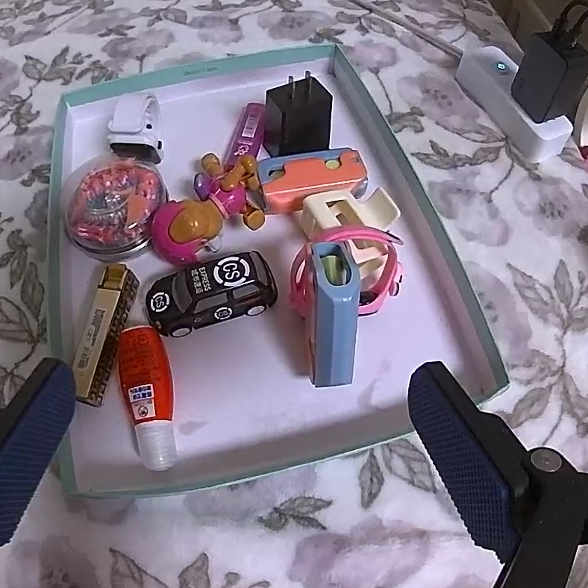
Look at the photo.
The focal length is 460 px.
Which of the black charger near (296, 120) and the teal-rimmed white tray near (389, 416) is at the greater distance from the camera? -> Probably the black charger.
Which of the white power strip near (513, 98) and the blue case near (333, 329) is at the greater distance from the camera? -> Probably the white power strip.
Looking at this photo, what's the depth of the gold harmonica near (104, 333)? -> Roughly 23.7 cm from the viewpoint.
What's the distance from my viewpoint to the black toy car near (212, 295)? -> It's about 23.9 cm away.
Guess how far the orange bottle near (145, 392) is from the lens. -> The camera is 22.0 cm from the orange bottle near (145, 392).
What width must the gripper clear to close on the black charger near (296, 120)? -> Close to 4.5 cm.
